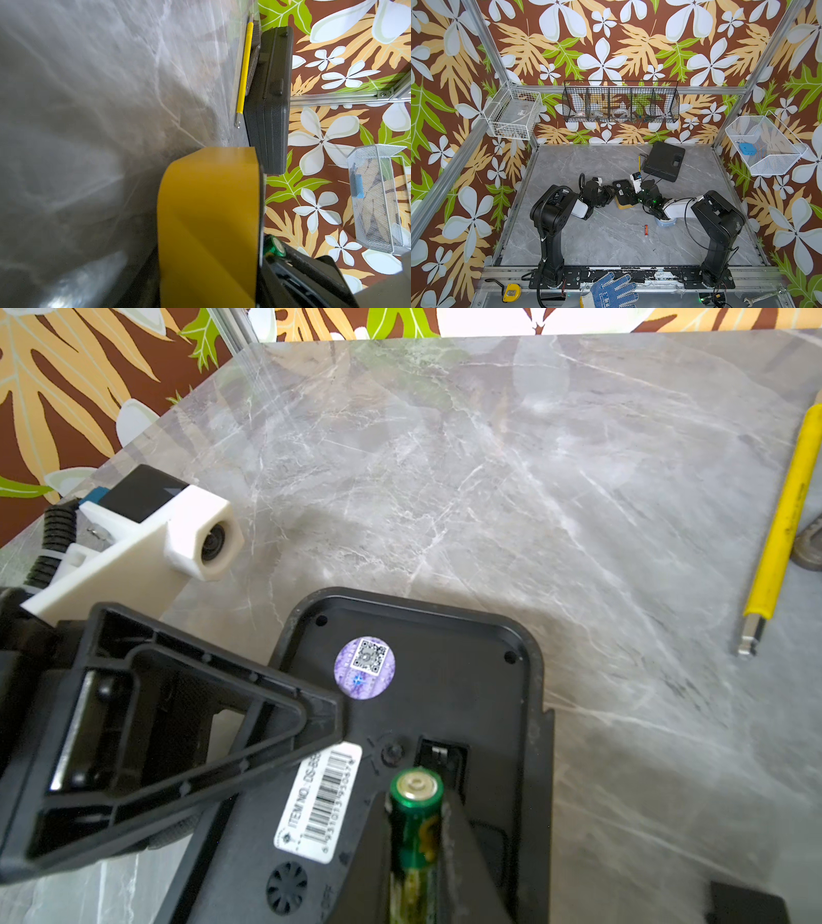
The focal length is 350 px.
Distance from camera: which is greater, the green battery located at (414, 815) or the spot at (228, 808)?
Answer:
the spot at (228, 808)
How far does the spot at (228, 808) sit from the green battery located at (414, 815)? A rough figure will do.
Answer:
81 mm
What margin of depth does the spot at (184, 371) have over the spot at (269, 414)? A rough figure will do.
Answer:
144 mm
